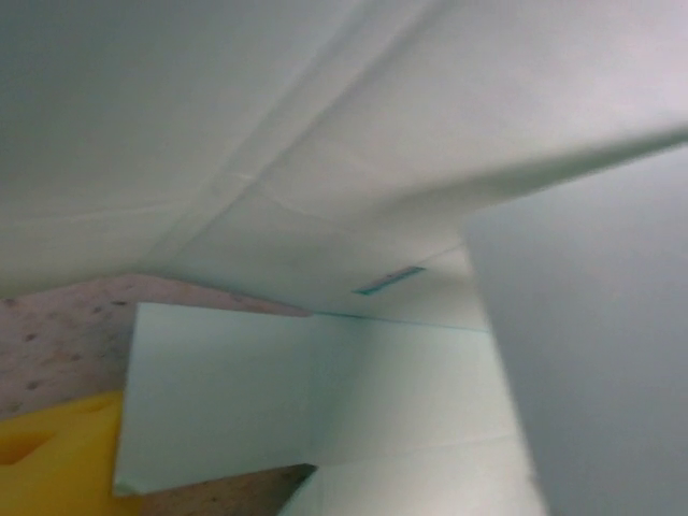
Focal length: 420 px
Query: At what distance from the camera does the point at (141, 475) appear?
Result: The point at (141, 475) sits about 0.082 m away.
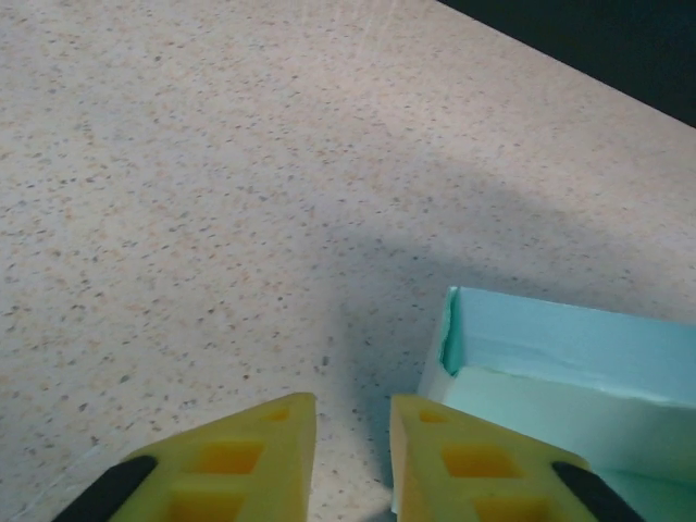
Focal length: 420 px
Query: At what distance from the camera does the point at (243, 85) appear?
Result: The point at (243, 85) sits about 0.300 m away.
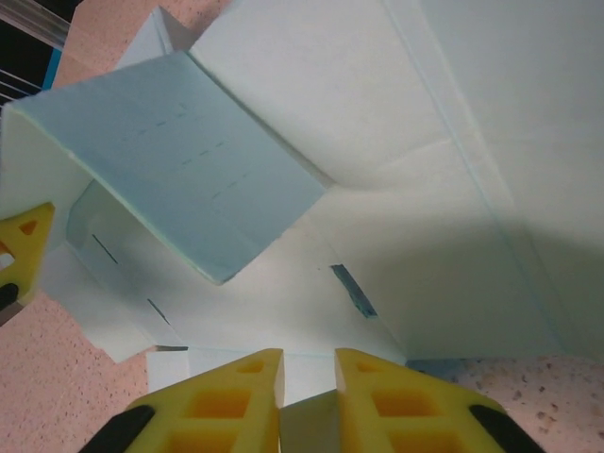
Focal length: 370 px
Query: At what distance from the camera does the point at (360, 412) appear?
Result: The point at (360, 412) sits about 0.061 m away.
